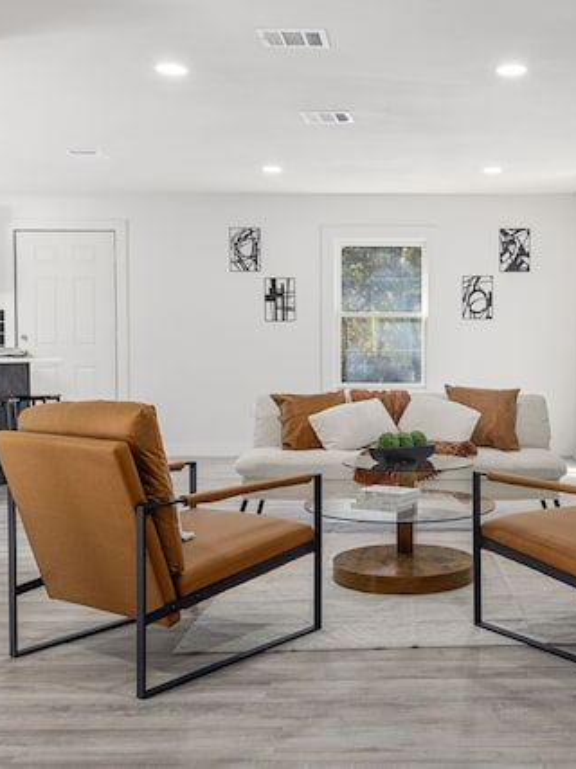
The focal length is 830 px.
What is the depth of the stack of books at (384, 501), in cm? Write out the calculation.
Edge pixels: (356, 497), (417, 501)
Real size ≈ 26.1 cm
Apparent size = √((417 − 356)² + (501 − 497)²) = 61 px
Distance from the camera = focal length × real size / apparent size = 830 × 26.1 / 61 = 355.1 cm
